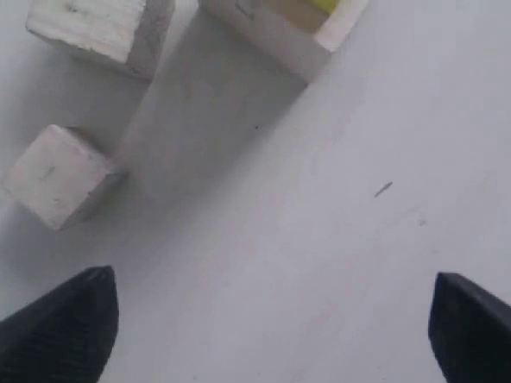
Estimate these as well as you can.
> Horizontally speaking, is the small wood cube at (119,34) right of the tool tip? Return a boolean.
false
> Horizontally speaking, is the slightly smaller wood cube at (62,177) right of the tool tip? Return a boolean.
false
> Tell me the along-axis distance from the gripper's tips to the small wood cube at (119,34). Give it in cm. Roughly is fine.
11 cm
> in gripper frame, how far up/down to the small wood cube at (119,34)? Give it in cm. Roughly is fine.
up 7 cm
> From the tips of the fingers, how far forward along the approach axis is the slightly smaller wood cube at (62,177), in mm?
104 mm
